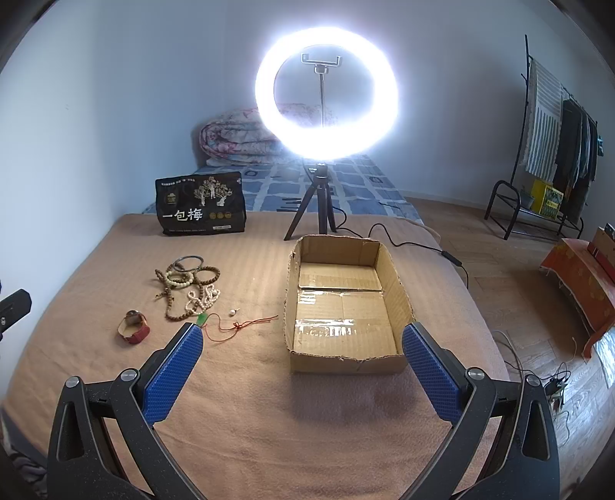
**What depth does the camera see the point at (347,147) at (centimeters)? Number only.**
40.3

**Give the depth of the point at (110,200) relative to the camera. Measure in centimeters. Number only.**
56.4

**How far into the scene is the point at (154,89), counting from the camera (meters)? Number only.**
0.636

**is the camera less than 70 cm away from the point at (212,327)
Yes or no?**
yes

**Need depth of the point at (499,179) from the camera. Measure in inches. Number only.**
59.9

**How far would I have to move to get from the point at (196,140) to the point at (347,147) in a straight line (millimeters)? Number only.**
1068

